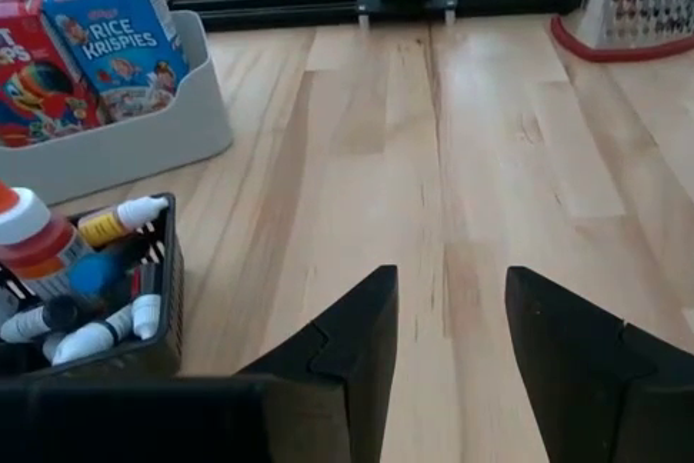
(1) Would packing the orange-capped bottle located at [39, 246] away shrink the tally of items left of the gripper in the camera's view?
A. no B. yes
Solution: B.
(2) To set a sponge in the opposite half of the image from the red cereal box located at [16, 72], should the robot put it in the left or right half?
A. left B. right
Solution: B.
